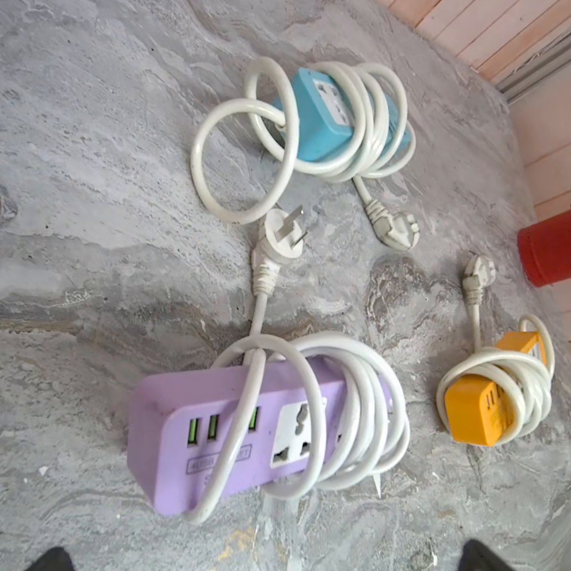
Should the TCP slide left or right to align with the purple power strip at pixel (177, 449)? left
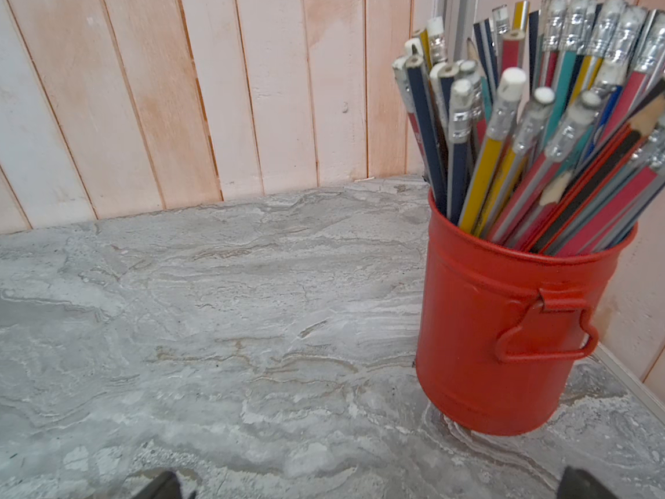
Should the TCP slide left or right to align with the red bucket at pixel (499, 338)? right
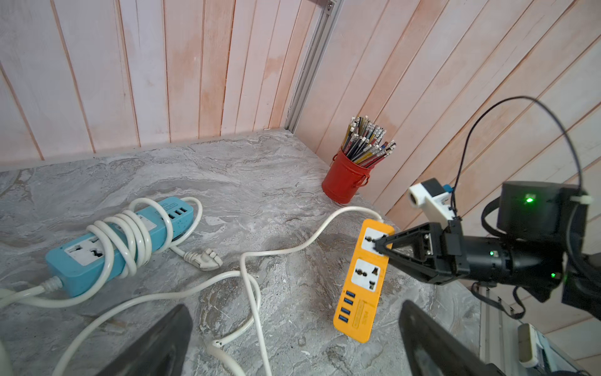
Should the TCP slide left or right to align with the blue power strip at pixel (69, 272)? left
